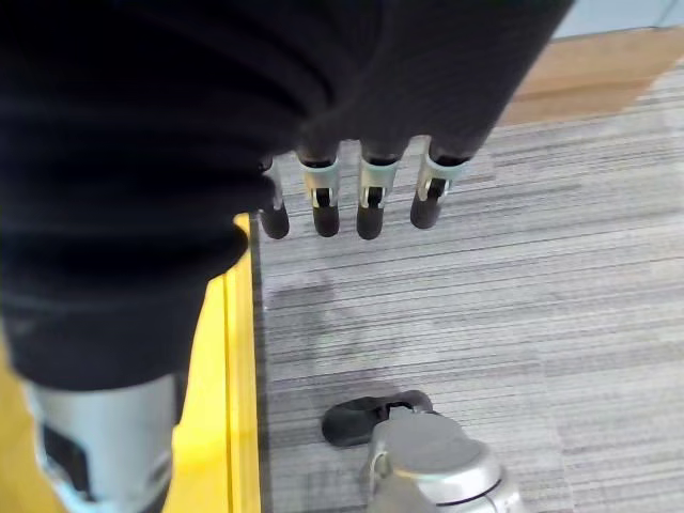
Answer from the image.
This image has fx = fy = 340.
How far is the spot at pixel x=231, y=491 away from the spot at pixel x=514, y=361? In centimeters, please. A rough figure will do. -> 49 centimeters
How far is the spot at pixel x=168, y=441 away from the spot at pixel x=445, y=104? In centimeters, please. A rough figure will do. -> 11 centimeters
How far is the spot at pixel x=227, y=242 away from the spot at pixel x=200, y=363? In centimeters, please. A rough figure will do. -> 36 centimeters
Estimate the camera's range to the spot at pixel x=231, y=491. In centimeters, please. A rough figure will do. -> 33 centimeters
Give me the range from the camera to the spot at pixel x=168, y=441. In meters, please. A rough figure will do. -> 0.09 meters
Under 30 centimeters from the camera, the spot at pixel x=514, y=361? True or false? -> false
